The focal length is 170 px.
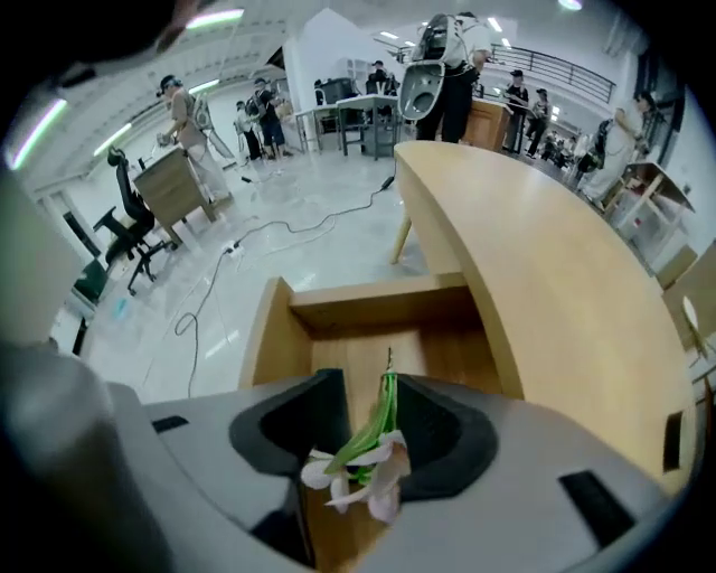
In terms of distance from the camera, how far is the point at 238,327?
58.2 centimetres

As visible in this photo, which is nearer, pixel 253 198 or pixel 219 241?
pixel 219 241

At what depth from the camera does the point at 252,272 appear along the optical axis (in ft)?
2.486

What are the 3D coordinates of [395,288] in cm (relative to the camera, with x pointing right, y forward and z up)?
(2.8, 13.8, 0.2)

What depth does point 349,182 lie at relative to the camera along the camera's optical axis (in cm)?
133.5

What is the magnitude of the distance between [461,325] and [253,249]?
105.7 centimetres

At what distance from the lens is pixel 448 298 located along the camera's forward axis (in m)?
0.141

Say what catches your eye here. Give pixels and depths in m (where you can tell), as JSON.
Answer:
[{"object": "open wooden drawer", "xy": [269, 337], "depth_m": 0.125}, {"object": "green stem", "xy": [387, 402]}]

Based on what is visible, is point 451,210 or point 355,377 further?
point 355,377

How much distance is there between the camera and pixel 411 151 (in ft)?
0.906

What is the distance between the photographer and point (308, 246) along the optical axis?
83.3 centimetres

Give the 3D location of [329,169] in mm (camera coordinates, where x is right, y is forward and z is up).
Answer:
(-362, 1664, 1372)

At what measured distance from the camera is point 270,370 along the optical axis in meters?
0.118

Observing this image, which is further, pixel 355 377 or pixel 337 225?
pixel 337 225

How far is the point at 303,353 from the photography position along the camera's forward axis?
6.66 inches

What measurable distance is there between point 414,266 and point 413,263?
0.067 feet

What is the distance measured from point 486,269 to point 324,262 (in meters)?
0.719

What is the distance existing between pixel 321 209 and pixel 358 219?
1.006ft
